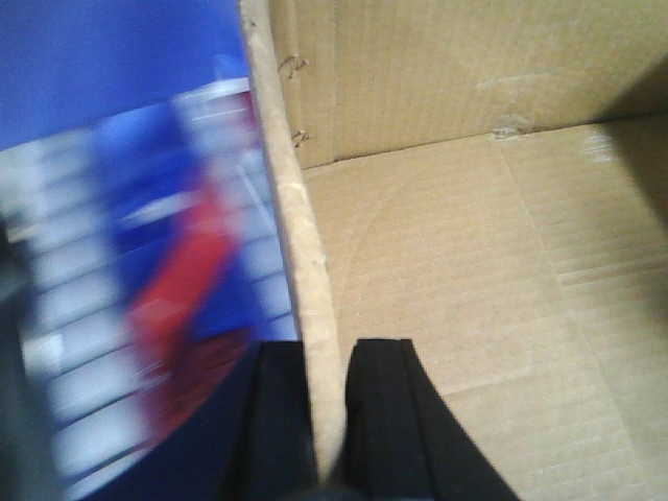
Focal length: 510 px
Question: What's the range from the camera to pixel <219, 409>?
[a] 0.010 m
[b] 0.020 m
[c] 0.041 m
[d] 0.085 m
Answer: [d]

Question: What depth does the camera see pixel <646, 365> at?
[a] 0.856 m
[b] 0.287 m
[c] 0.496 m
Answer: [b]

Question: Could you tell me how far apart pixel <538, 408> and pixel <500, 58> really are?
[a] 0.088 m
[b] 0.405 m
[c] 0.189 m
Answer: [c]

Question: Compute the depth of pixel <100, 454> in camera coordinates.
[a] 0.221 m
[b] 0.153 m
[c] 0.318 m
[d] 0.458 m
Answer: [c]

Question: How far are pixel <646, 365> and pixel <619, 16> from each other?
[a] 0.655 m
[b] 0.190 m
[c] 0.353 m
Answer: [b]

Question: Verify: pixel <538, 408> has smaller depth from the camera than pixel <403, 117>.
[a] Yes
[b] No
Answer: [a]

Question: Along the viewing direction, how far away is pixel <500, 58>?
[a] 0.176 m
[b] 0.290 m
Answer: [b]

